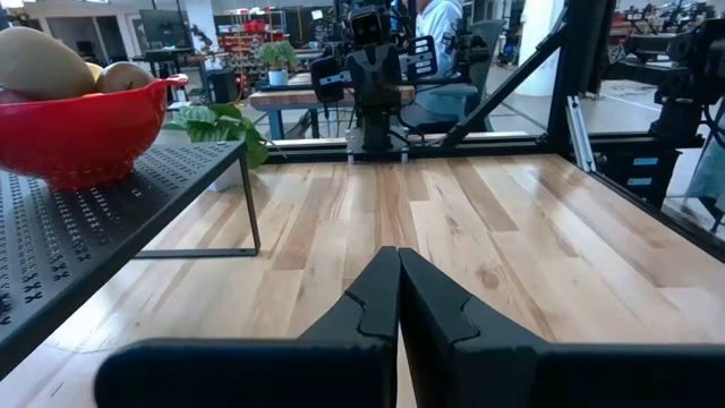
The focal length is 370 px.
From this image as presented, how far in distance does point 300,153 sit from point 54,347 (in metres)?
0.528

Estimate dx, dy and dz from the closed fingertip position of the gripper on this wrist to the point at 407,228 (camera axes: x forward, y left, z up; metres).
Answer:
(0.396, -0.048, -0.009)

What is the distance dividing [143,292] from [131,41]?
4.299 meters

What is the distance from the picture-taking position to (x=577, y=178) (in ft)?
2.108

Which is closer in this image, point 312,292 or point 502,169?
point 312,292

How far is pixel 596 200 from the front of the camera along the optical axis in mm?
564

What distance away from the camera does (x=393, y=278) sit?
0.082 m

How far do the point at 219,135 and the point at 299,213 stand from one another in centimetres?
19.5

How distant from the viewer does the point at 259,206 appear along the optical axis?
1.918ft

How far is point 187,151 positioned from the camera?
391mm

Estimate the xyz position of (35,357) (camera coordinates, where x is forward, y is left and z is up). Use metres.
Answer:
(0.325, 0.294, -0.133)

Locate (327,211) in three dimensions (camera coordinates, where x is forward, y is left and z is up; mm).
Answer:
(563, 57, -5)

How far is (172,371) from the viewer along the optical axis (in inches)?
1.34

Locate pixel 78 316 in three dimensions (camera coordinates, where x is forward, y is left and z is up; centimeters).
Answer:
(37.0, 29.2, -11.1)

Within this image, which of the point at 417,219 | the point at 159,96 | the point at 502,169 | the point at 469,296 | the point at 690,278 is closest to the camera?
the point at 469,296

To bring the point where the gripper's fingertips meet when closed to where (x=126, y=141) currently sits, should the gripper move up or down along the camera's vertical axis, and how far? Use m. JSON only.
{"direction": "up", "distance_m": 0.072}

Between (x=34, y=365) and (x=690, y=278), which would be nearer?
(x=34, y=365)

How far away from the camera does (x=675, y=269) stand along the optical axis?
0.402 meters

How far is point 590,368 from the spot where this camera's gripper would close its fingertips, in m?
0.076

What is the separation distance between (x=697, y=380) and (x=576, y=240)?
0.485 m

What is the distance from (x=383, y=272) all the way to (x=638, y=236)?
1.679 ft

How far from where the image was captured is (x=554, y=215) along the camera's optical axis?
1.705 feet

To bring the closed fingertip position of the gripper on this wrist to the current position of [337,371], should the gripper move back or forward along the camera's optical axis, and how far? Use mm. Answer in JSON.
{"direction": "back", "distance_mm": 75}

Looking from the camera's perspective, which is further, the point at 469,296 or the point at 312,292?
the point at 312,292

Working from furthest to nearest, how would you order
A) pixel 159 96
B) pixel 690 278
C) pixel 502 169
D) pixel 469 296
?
pixel 502 169 > pixel 690 278 > pixel 159 96 > pixel 469 296

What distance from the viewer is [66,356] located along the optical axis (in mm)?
324

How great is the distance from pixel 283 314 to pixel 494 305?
0.210 m
